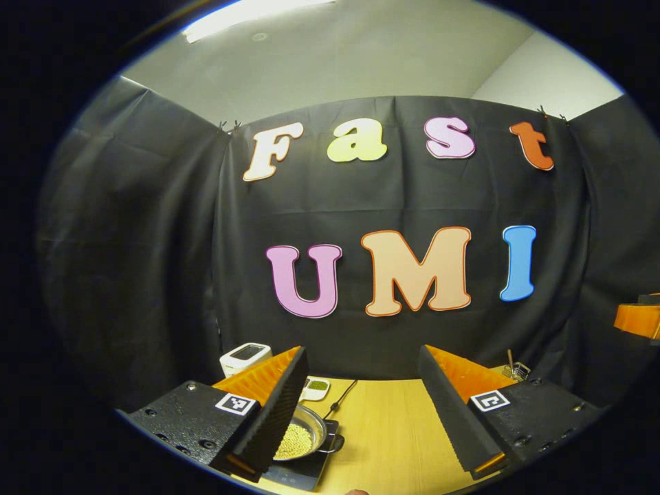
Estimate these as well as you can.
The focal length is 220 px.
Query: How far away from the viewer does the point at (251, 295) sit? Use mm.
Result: Approx. 741 millimetres
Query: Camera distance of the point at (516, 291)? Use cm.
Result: Approx. 49.2 centimetres
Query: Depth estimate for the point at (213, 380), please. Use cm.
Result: Approx. 67.3 centimetres
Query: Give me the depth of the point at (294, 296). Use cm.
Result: Approx. 69.2 centimetres
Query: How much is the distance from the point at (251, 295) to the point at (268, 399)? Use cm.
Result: Approx. 72.3 centimetres
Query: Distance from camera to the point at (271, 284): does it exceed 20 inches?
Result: Yes
